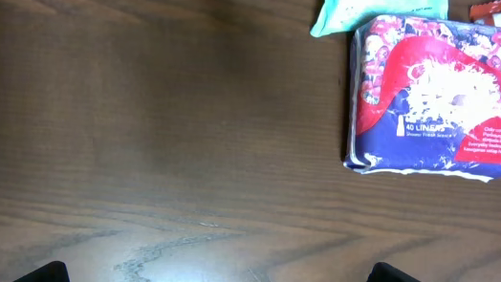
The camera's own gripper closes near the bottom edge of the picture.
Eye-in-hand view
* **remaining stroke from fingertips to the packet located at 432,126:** 15.8 cm
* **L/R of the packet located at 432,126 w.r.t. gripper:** right
